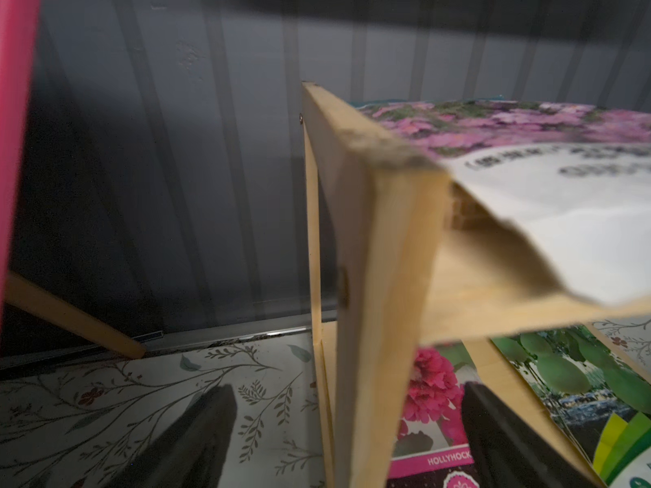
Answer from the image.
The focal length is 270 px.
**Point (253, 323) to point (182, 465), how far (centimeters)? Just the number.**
26.1

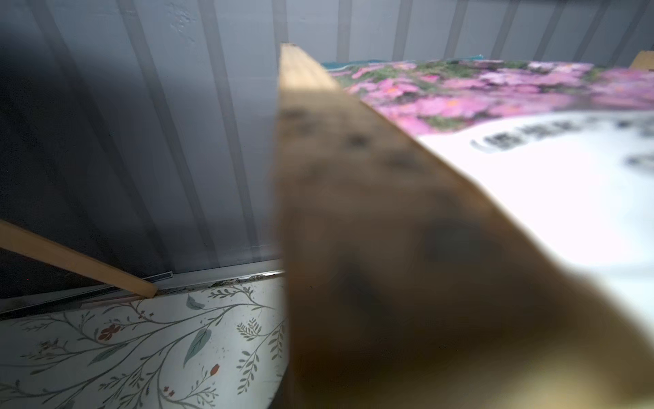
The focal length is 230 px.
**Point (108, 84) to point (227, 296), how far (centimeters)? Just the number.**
21.1

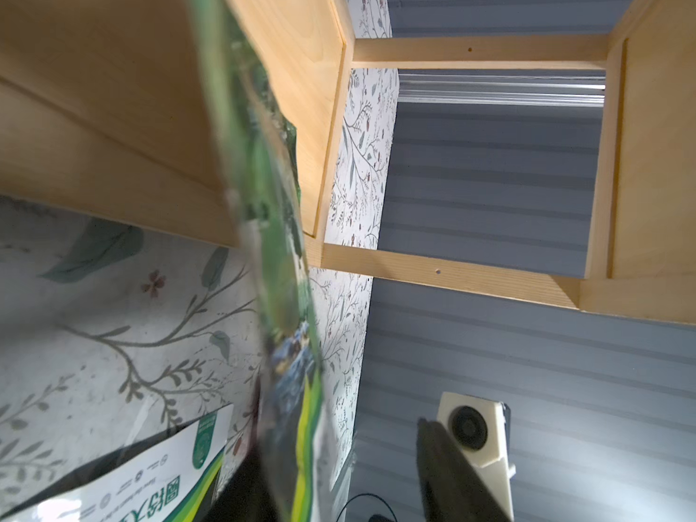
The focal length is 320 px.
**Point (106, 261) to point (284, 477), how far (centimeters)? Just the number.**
8.6

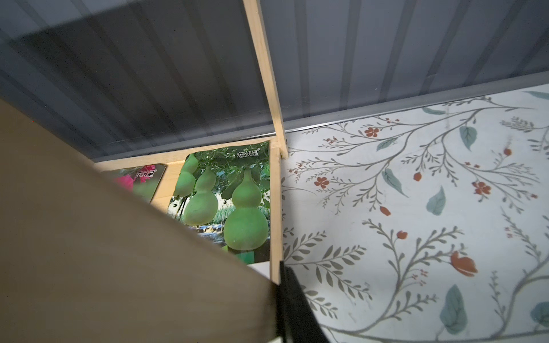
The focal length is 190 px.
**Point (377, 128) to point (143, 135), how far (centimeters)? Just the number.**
38.5

